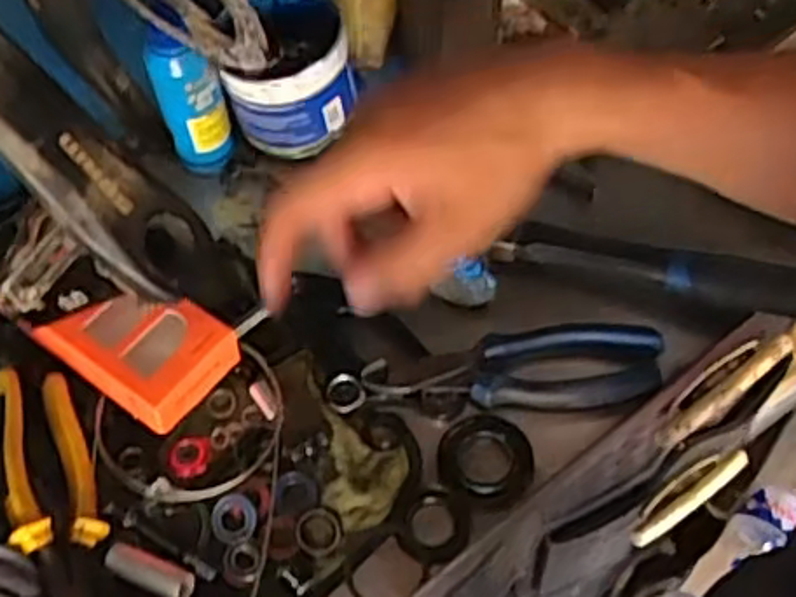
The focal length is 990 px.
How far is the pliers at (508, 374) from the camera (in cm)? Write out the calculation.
Edges: (353, 379), (662, 379)
Physical size parallel to the image plane ~ 20.6 cm
Apparent size = 662 - 353 = 309 px
Depth = focal length * physical size / apparent size = 990 * 20.6 / 309 = 66.0 cm
